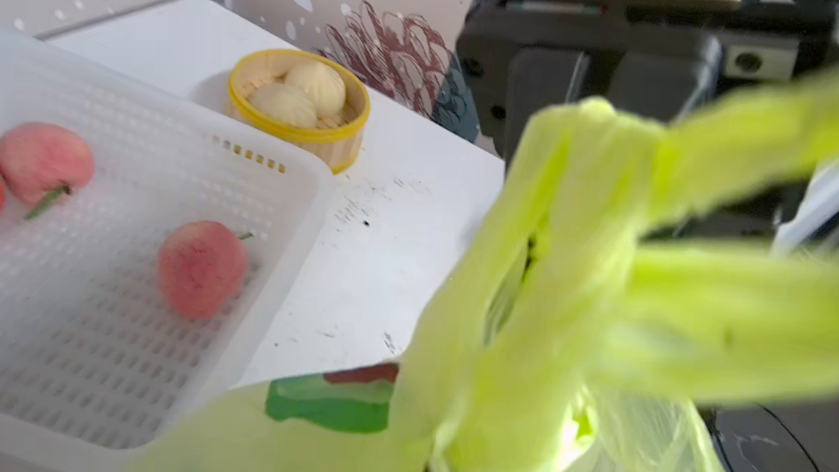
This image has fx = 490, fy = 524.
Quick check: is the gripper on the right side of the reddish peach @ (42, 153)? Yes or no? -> yes
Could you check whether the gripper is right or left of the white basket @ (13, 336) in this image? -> right
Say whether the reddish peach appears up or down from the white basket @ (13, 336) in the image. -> up
